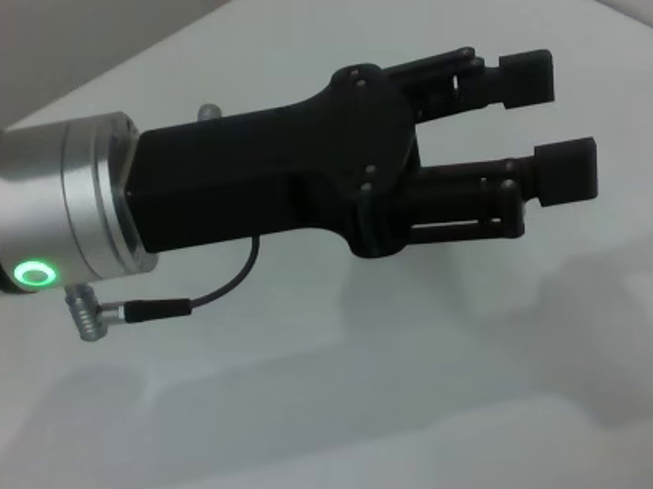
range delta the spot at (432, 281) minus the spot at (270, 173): 0.172 meters.
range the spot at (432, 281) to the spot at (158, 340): 0.148 meters.
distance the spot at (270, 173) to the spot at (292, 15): 0.428 meters.
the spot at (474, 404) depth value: 0.417 meters.
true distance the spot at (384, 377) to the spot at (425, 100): 0.149 meters.
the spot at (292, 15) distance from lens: 0.704 meters.
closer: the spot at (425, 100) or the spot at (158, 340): The spot at (425, 100).
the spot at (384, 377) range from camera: 0.442 meters.
